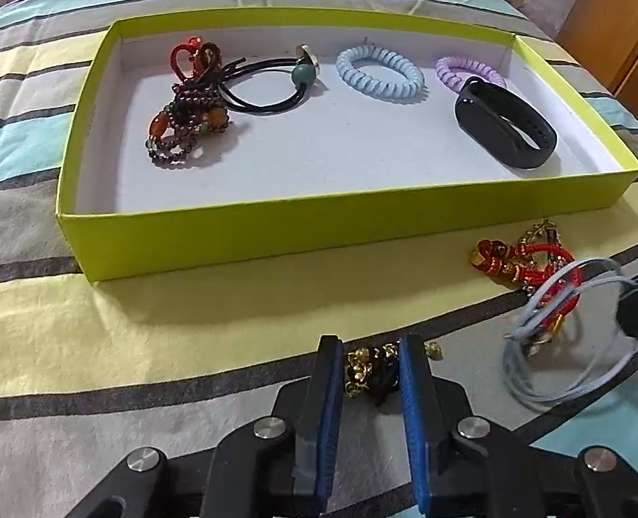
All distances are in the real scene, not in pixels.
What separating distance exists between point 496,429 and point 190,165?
152 millimetres

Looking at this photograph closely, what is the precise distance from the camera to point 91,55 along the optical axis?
0.707 ft

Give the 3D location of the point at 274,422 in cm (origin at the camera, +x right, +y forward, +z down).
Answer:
(-1.0, 8.5, 3.5)

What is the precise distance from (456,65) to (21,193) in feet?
0.90

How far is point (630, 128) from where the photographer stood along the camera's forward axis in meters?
0.27

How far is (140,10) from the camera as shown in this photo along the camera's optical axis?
256 mm

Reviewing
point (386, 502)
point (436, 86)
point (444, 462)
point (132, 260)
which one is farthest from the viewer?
point (436, 86)

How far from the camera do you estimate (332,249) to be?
0.517 feet

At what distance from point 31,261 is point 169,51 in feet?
0.47

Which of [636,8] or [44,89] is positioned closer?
[44,89]

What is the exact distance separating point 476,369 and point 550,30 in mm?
1755

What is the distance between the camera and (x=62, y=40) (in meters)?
0.23

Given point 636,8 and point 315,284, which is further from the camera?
point 636,8

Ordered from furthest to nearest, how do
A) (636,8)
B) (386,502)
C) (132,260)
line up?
(636,8) → (132,260) → (386,502)

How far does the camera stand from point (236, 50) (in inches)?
8.66

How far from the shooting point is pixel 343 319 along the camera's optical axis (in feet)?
0.47

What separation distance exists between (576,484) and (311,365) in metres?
0.09

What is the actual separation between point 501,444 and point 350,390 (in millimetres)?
62

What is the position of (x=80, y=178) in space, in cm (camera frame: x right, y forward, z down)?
(-8.9, 13.3, -2.8)

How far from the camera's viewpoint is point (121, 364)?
0.12 m

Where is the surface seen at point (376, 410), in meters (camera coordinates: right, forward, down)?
(0.017, 0.126, 0.049)

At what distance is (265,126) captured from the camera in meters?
0.19
